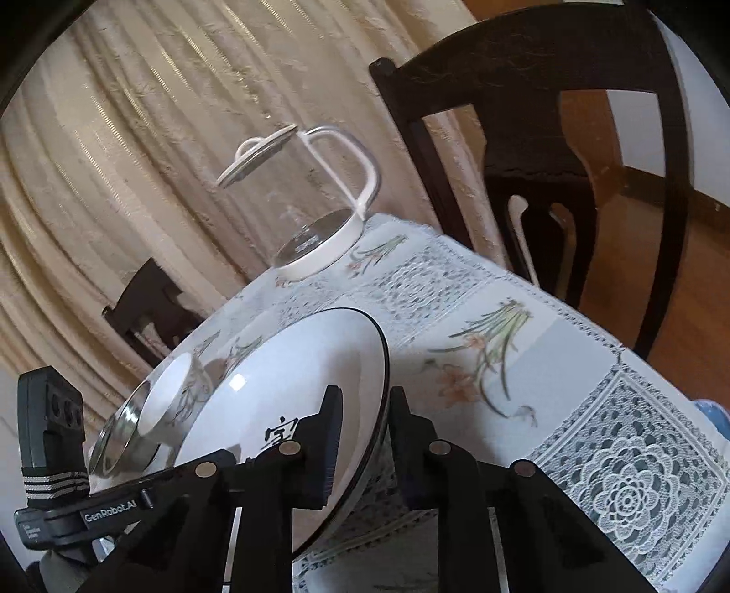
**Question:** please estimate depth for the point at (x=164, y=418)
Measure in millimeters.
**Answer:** about 196 millimeters

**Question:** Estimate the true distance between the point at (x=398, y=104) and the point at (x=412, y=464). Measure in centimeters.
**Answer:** about 43.0 centimeters

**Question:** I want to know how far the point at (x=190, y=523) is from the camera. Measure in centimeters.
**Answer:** about 4.3 centimeters

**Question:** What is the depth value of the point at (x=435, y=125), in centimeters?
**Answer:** about 59.7 centimeters

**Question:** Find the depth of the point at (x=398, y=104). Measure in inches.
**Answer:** about 12.4 inches

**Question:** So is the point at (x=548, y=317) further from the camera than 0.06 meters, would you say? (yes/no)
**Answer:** yes

